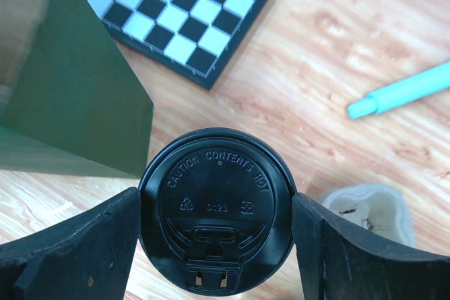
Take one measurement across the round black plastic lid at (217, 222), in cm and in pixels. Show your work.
Actual size ~ 8.1 cm
Edge pixels: (217, 128), (217, 294)
Size in pixels = 294 - 128 = 166 px
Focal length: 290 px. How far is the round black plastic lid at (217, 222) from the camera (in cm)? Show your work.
Depth = focal length * actual size / size in pixels = 290 * 8.1 / 166 = 14.2 cm
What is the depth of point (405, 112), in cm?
42.3
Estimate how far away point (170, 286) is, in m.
0.378
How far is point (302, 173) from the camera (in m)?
0.406
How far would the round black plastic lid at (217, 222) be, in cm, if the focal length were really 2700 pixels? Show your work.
Depth = focal length * actual size / size in pixels = 2700 * 8.1 / 166 = 131.7 cm
